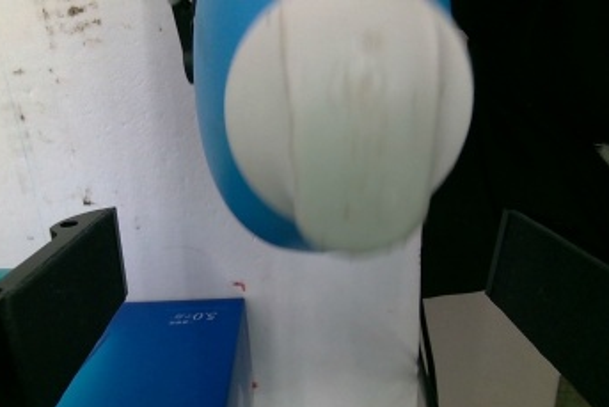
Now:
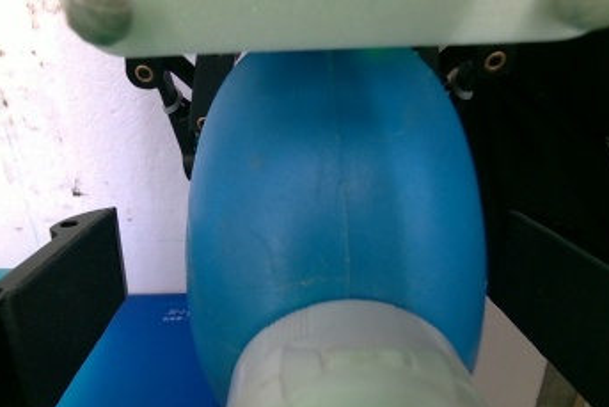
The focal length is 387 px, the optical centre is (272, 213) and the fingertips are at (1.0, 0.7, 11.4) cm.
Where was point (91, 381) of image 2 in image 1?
[98, 379]
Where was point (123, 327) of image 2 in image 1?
[129, 330]
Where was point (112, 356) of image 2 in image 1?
[118, 357]
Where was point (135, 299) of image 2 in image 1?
[140, 305]
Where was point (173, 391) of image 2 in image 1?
[179, 387]
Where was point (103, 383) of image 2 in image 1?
[110, 380]
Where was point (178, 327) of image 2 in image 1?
[184, 330]
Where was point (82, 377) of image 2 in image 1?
[86, 378]
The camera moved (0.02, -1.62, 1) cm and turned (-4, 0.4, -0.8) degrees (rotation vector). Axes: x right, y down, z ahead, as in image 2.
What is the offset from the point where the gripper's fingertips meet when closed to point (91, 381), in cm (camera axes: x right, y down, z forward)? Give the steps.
Same point in image 1: (98, 379)
Lens distortion: small
Corrected for the turn = (98, 379) rotated by (4, -0.4, 0.8) degrees = (97, 346)
Parallax in y = 346 - 381 = -35 px
Pixels from centre = 346 - 213 = 133 px
Depth = (focal length × move down - pixels from centre × move ahead) / parallax = (387 × (-1.62) - 133 × 1) / (-35) = (-626.94 - 133) / (-35) = -759.94 / (-35) = 21.7 cm
Right of the camera = (x - centre x) × depth / focal length = (91 - 272) × 21.7 / 387 = -10.1 cm
Down from the camera = (y - centre y) × depth / focal length = (381 - 213) × 21.7 / 387 = 9.4 cm
Offset = (right, down, depth) - fingertips = (-10.1, 9.4, 21.7) - (1.0, 0.7, 11.4) = (-11.1, 8.7, 10.3) cm
Would the fingertips close on that exact spot? no
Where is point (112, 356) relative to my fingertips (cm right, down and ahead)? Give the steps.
Same point in image 1: (118, 357)
Lens distortion: small
Corrected for the turn = (118, 357) rotated by (4, -0.4, 0.8) degrees = (117, 325)
Parallax in y = 325 - 356 = -31 px
Pixels from centre = 325 - 213 = 112 px
Depth = (focal length × move down - pixels from centre × move ahead) / parallax = (387 × (-1.62) - 112 × 1) / (-31) = (-626.94 - 112) / (-31) = -738.94 / (-31) = 23.8 cm
Right of the camera = (x - centre x) × depth / focal length = (112 - 272) × 23.8 / 387 = -9.8 cm
Down from the camera = (y - centre y) × depth / focal length = (356 - 213) × 23.8 / 387 = 8.8 cm
Offset = (right, down, depth) - fingertips = (-9.8, 8.8, 23.8) - (1.0, 0.7, 11.4) = (-10.8, 8.1, 12.4) cm
Would the fingertips close on that exact spot? no
